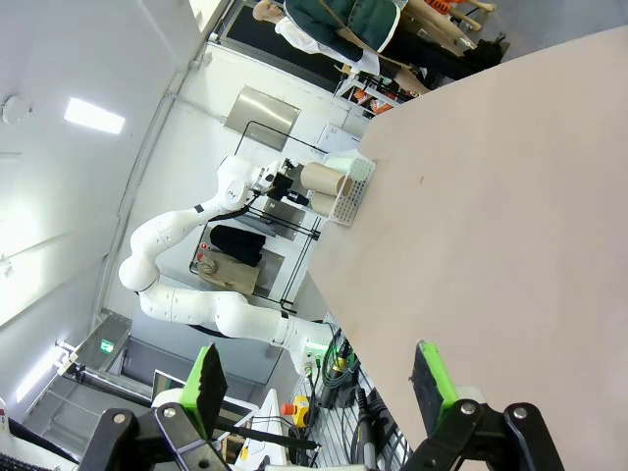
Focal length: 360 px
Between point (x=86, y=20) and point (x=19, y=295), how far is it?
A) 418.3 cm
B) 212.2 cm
B
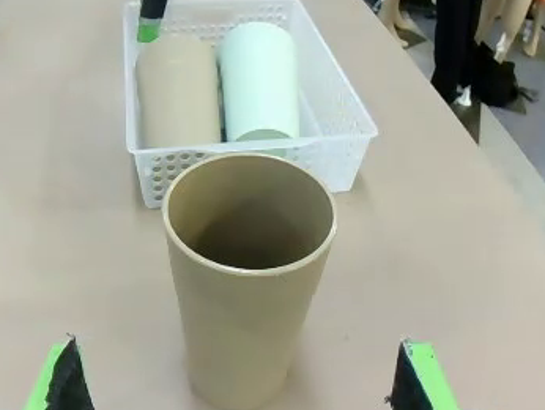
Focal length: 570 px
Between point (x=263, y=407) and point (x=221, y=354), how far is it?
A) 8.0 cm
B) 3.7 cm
A
